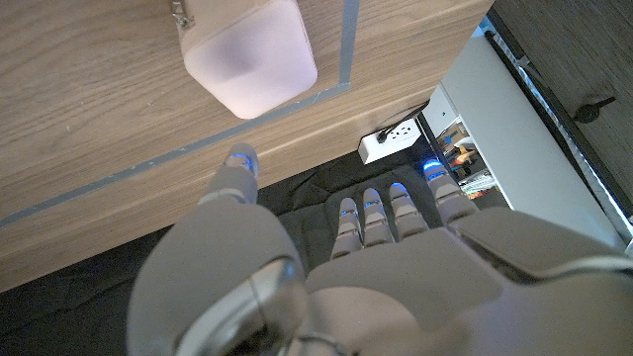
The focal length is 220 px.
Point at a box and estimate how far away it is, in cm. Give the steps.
Position in the image: (251, 53)
Edges: (185, 65), (307, 39)
Span in pixels = √((307 - 185)² + (65 - 39)²) = 125 px
Real span ≈ 9.7 cm
Distance from the camera = focal length × real span / span in pixels = 220 × 9.7 / 125 = 17.1 cm
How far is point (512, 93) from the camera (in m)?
1.419
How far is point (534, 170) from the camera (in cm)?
132.6
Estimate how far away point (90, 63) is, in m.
0.184
